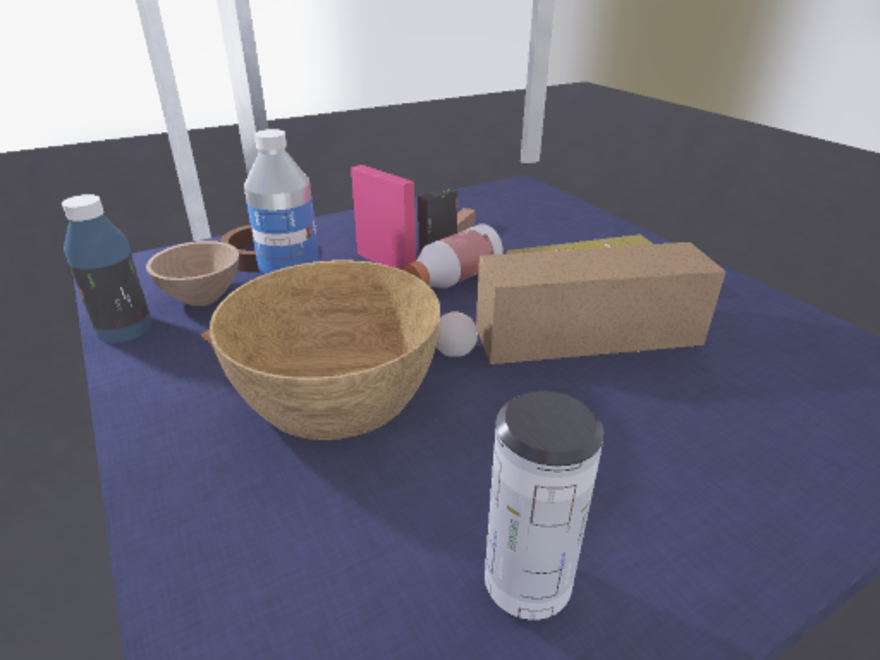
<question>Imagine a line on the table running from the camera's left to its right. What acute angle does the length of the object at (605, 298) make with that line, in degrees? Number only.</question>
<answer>9</answer>
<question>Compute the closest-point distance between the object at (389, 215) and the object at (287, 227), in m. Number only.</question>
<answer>0.066</answer>
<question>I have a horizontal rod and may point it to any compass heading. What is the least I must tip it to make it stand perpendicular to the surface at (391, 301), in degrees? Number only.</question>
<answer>14</answer>
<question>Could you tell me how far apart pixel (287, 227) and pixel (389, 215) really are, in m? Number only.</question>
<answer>0.120</answer>
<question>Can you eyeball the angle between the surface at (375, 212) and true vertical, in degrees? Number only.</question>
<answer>0</answer>
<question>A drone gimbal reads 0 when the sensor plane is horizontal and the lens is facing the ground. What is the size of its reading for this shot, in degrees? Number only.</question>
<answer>57</answer>
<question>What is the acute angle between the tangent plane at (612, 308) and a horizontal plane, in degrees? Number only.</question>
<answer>90</answer>
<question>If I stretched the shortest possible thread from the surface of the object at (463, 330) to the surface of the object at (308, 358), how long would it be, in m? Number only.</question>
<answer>0.015</answer>
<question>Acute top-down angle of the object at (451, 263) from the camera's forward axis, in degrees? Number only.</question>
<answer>46</answer>
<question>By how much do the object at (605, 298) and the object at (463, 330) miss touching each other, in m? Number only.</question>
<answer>0.009</answer>
